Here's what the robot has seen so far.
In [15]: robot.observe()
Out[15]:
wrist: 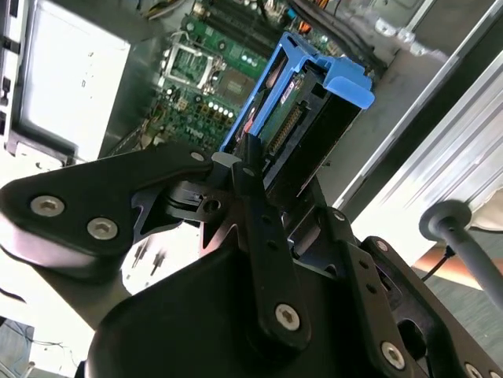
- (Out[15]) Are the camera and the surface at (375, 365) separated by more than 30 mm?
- yes
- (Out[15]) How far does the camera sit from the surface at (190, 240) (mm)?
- 563 mm
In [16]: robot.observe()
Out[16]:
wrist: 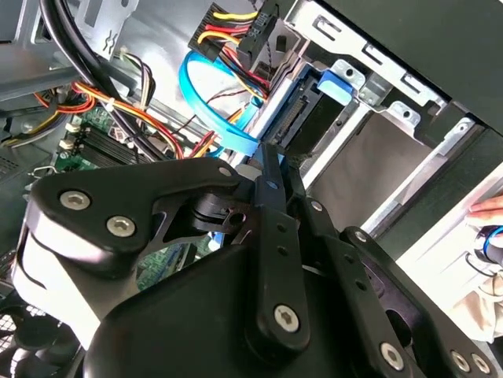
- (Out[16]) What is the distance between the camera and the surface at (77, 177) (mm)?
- 77 mm
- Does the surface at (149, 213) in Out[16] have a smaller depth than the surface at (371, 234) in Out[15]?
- yes
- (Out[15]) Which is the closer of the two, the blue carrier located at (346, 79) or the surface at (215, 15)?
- the blue carrier located at (346, 79)
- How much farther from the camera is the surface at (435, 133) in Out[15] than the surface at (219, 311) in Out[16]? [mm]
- 378 mm
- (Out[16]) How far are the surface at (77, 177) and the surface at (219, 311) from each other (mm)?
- 48 mm
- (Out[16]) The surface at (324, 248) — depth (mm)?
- 96 mm
